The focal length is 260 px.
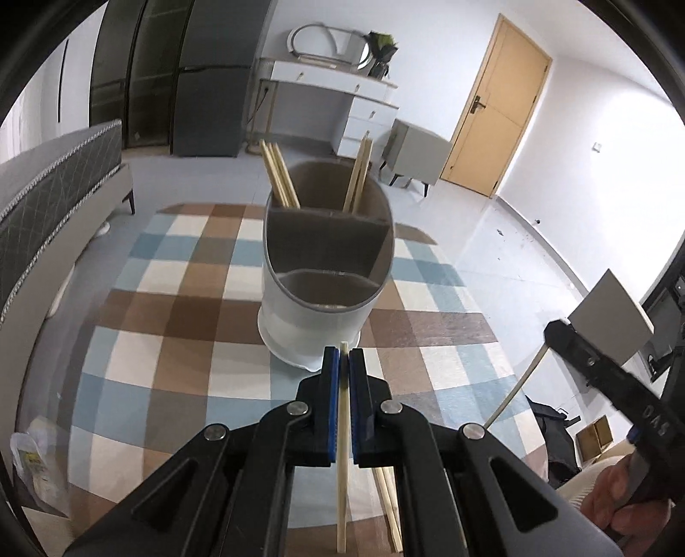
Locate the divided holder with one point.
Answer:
[328,273]

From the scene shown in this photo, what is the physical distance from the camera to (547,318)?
1.14 m

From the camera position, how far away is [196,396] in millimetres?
197

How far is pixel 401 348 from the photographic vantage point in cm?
30.1

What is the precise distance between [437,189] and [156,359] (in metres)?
2.37

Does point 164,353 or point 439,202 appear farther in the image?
point 439,202

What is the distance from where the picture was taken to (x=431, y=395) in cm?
26.3

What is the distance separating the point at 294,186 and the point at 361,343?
0.18 metres

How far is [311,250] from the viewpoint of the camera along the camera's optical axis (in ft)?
0.66

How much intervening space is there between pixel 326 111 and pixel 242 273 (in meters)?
2.08

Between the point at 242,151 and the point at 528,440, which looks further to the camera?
the point at 242,151

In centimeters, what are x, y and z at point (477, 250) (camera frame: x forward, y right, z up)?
(142.8, 81.3, 25.5)

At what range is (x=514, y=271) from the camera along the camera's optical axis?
139.5cm

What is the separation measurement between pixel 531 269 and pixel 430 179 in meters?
0.98

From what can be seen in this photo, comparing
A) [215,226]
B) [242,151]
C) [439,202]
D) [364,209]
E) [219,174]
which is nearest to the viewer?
[364,209]

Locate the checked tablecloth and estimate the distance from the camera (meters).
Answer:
(179, 342), 0.228 meters

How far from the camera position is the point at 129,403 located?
0.540 feet

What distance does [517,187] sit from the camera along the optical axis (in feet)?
7.80

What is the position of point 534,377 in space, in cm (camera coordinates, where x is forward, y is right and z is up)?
(81.4, 77.2, -34.1)
